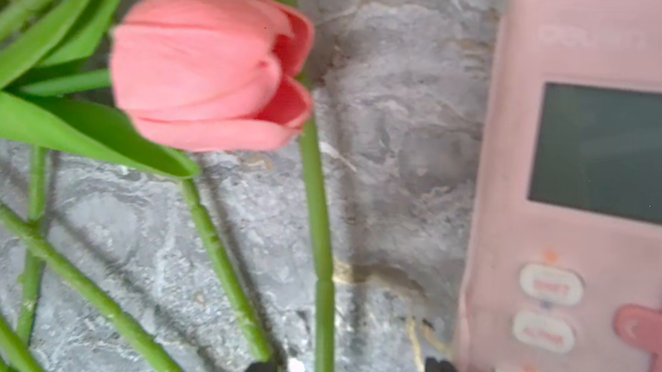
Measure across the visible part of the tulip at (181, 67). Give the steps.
Physical size: about 4.3 cm
Opposite edges: (109, 66), (300, 71)
Size in pixels = sqrt((300 - 109)^2 + (71 - 66)^2) = 191 px
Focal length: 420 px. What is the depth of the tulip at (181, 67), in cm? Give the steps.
Depth = focal length * physical size / size in pixels = 420 * 4.3 / 191 = 9.5 cm
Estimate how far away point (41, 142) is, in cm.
13.7
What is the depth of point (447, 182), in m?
0.110
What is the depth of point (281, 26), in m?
0.095
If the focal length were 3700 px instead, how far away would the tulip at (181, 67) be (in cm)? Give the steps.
Depth = focal length * physical size / size in pixels = 3700 * 4.3 / 191 = 83.3 cm
